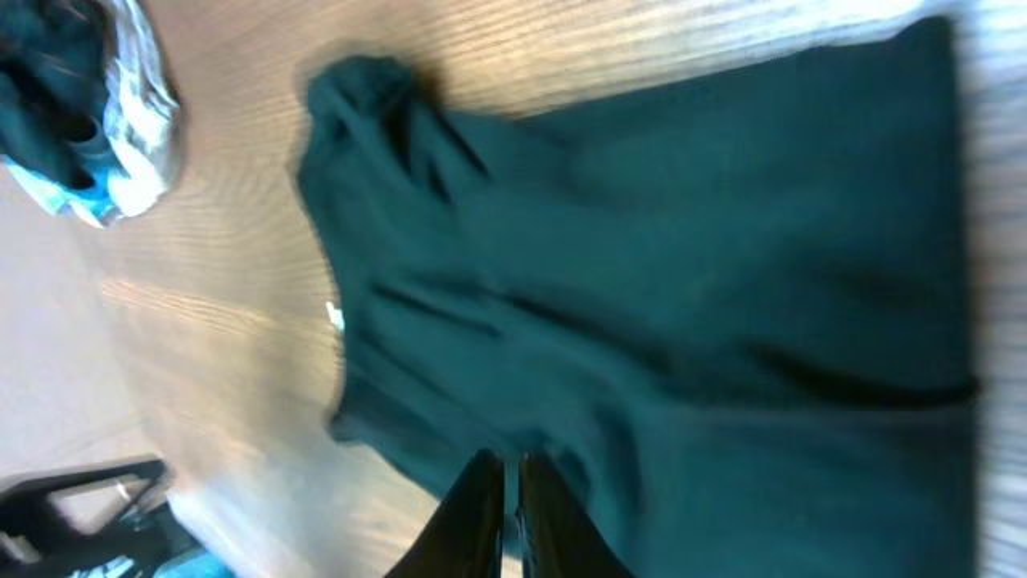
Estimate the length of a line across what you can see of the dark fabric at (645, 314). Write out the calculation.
Real size ≈ 28.9 cm
Endpoints: (347, 330), (967, 297)
Size in pixels = √((967 - 347)² + (330 - 297)²) = 621 px
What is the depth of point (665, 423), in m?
0.208
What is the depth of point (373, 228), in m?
0.289
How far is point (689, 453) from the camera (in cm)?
20.4
